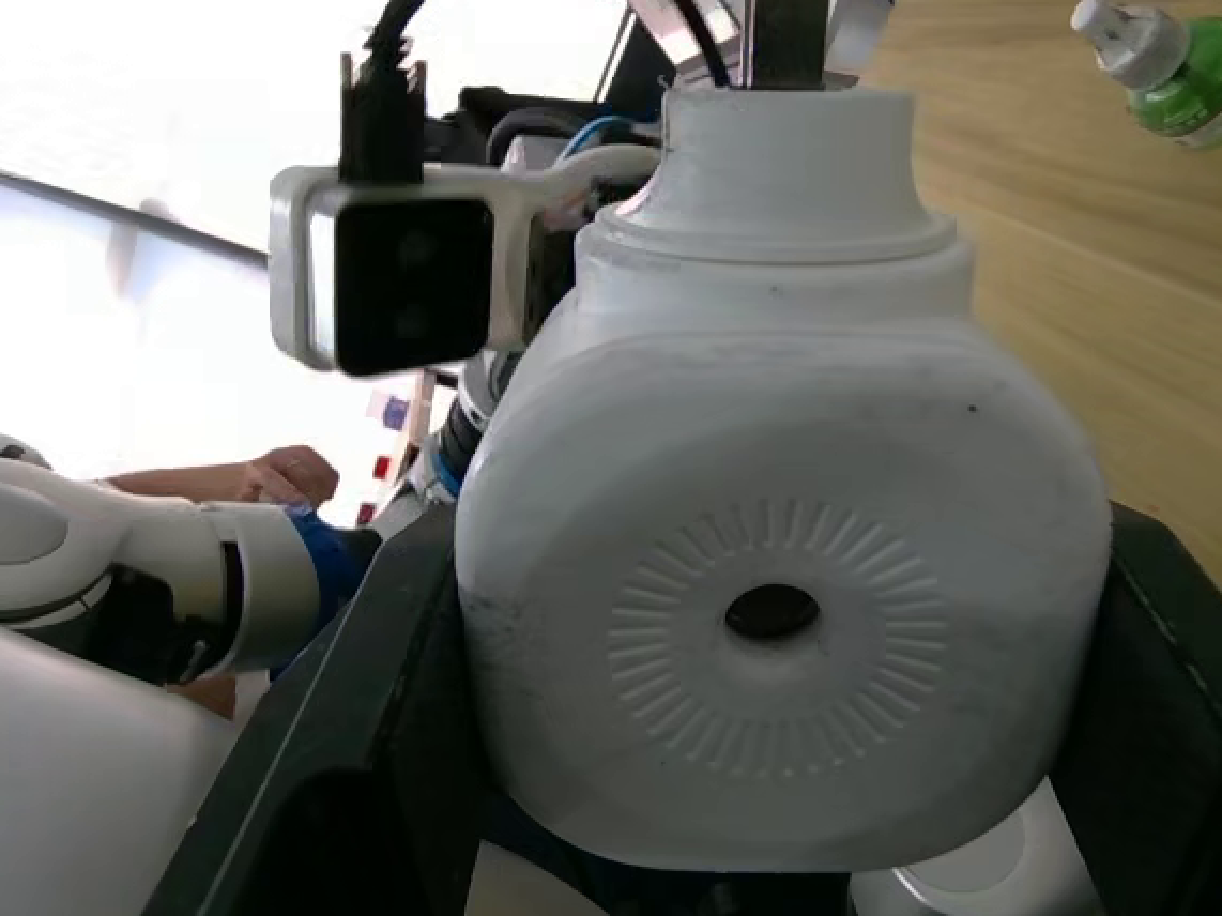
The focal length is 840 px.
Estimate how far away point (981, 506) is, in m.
0.067
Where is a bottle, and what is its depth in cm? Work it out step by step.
Location: (1197, 78)
Endpoints: (1159, 133), (1179, 19)
Size in the image = √((1179 - 1159)² + (133 - 19)²) = 116 px
True size ≈ 4.1 cm
Depth = focal length · true size / size in the image = 840 · 4.1 / 116 = 29.7 cm
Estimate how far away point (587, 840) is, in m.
0.081
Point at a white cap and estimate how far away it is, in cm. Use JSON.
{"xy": [1139, 39], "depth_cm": 30.2}
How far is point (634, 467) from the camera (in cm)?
6.5
